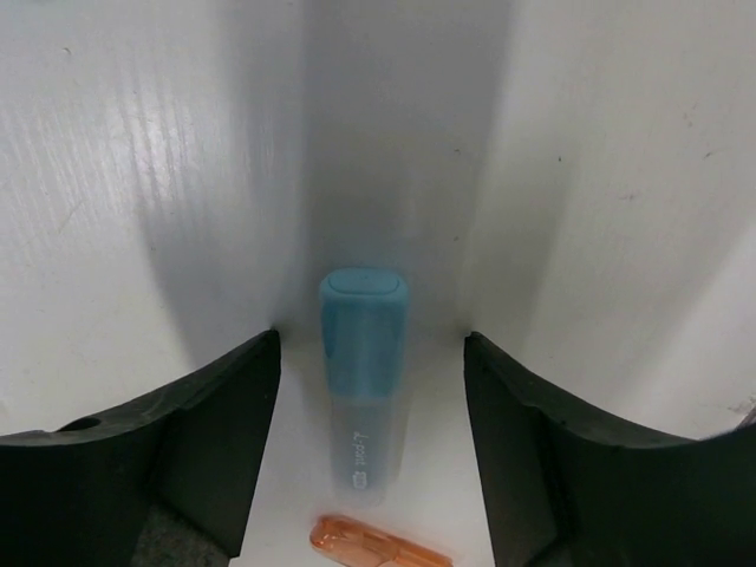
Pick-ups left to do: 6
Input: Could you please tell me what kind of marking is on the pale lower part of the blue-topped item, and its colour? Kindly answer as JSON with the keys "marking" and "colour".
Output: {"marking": "small printed lettering", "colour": "white"}
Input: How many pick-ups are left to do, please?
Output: 6 pick-ups
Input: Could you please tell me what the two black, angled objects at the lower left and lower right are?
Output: They appear to be the fingers of the gripper.
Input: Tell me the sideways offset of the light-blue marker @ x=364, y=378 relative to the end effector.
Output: left by 0.001 meters
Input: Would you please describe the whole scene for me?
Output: The view looks down on a pale, glossy surface with soft shadows and a few small specks and scratches. A slim item with a blue top and a paler lower part lies in the middle, and part of a shiny orange item shows near the bottom edge. Dark shapes reach in from the lower left and lower right.
